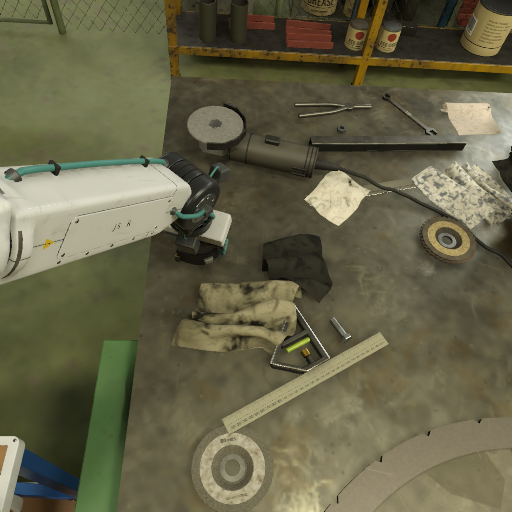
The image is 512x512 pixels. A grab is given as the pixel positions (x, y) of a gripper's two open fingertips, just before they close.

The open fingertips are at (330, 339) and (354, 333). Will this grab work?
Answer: Yes

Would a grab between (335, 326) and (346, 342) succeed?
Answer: No

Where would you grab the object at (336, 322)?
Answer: [[330, 334], [347, 325]]

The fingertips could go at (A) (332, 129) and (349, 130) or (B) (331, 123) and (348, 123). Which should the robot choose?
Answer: A

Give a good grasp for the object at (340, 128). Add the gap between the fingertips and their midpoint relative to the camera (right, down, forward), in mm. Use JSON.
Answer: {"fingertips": [[331, 127], [350, 132]], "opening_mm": 47, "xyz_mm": [197, -292, 1052]}

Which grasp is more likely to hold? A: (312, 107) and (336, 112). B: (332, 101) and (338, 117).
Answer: B

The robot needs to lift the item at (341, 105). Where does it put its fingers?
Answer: [[324, 99], [337, 120]]

